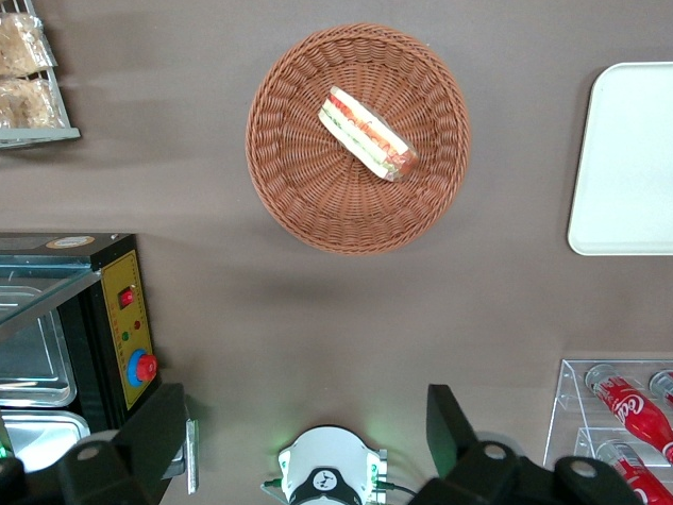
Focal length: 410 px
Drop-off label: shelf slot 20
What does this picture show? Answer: A robot workspace seen from above, with a wrapped sandwich in a wicker basket, a white tray, a small oven-like appliance and some red bottles on a grey surface.
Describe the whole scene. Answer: A grey surface holds a round wicker basket with a wrapped sandwich in it, a plain white tray to the right, and a rack of wrapped food at the upper left. A black appliance with a yellow control panel sits at the left, and a clear holder with red bottles is at the lower right. Parts of a white and black robot are visible along the bottom edge.
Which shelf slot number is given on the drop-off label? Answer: The label gives shelf slot 20.
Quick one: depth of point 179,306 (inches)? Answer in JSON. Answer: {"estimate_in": 27.1}
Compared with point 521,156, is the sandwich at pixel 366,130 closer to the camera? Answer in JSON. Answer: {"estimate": true}
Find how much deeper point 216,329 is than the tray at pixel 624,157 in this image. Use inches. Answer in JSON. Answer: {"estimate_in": 4.7}
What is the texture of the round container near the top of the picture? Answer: It has a woven wicker texture.
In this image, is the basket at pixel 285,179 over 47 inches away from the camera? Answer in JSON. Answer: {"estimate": false}
